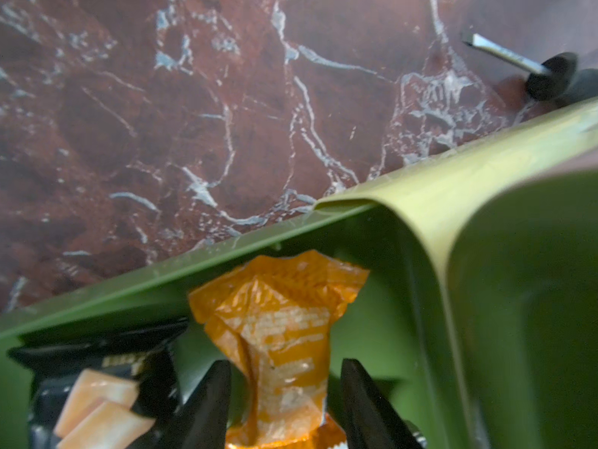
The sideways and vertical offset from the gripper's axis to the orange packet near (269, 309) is 0.2 inches to the left and 0.9 inches up.
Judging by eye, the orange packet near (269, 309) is 3.5 inches from the camera.
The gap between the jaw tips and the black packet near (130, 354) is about 2.1 inches.
